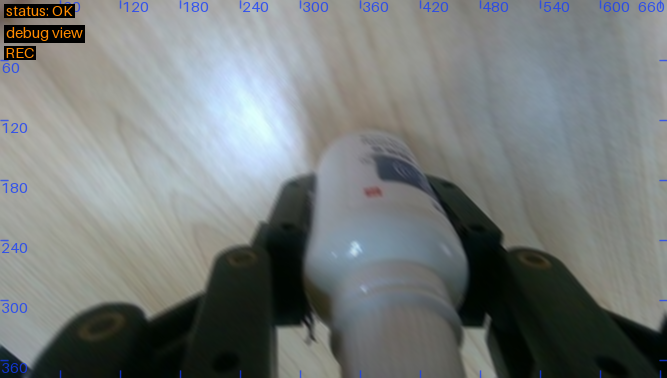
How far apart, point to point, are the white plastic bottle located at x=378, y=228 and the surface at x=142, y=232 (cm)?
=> 10.7 centimeters.
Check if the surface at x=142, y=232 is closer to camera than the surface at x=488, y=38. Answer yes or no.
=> No.
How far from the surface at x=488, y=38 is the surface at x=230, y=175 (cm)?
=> 9.4 centimeters.
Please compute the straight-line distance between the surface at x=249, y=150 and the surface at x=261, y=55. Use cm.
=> 3.1 centimeters.
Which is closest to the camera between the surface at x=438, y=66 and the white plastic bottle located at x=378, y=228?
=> The white plastic bottle located at x=378, y=228.
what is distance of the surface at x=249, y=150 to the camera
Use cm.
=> 11.8 centimeters.
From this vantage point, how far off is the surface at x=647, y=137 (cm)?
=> 11.1 centimeters.
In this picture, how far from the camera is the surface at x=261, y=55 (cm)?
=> 10.5 centimeters.
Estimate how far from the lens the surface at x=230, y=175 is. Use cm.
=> 12.2 centimeters.
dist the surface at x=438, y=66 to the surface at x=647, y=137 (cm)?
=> 7.4 centimeters.
